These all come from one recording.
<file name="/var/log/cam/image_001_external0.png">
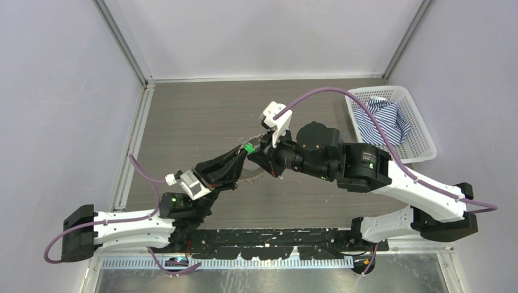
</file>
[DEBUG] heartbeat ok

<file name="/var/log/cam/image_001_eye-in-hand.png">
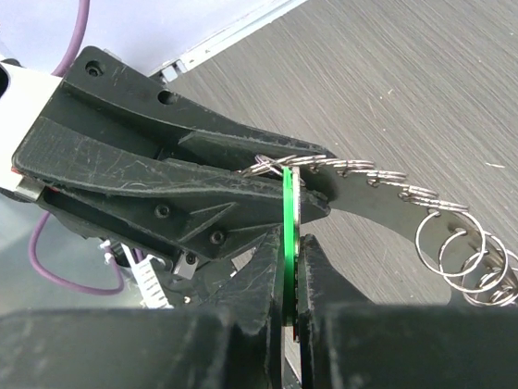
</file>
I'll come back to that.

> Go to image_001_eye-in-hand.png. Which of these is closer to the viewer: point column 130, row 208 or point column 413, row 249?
point column 130, row 208
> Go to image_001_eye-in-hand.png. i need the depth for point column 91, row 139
16.9 cm
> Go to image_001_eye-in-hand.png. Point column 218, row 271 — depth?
55.8 cm
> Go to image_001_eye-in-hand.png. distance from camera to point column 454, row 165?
53.0 cm
